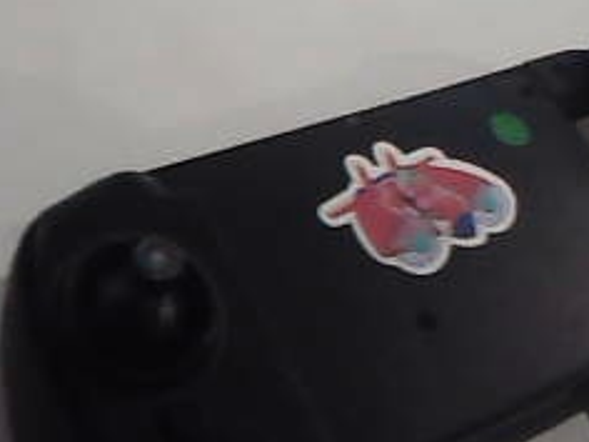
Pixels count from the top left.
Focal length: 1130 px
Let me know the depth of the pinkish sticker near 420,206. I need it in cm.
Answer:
~26.5 centimetres.
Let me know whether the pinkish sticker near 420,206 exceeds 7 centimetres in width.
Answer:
No.
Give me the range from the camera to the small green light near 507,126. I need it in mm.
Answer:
~291 millimetres.
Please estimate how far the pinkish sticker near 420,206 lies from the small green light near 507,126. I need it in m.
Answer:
~0.041 metres.
